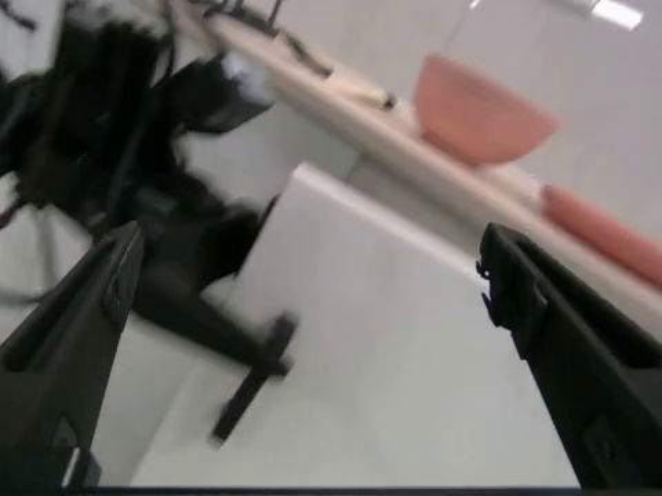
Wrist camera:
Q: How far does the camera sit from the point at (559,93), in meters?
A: about 0.833 m
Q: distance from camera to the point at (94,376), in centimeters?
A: about 8.5 cm
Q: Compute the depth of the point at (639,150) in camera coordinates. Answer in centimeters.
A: about 78.8 cm
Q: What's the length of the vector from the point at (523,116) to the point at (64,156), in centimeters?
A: about 37.0 cm
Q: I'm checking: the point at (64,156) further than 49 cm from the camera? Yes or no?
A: no
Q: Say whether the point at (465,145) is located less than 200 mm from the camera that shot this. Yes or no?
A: no
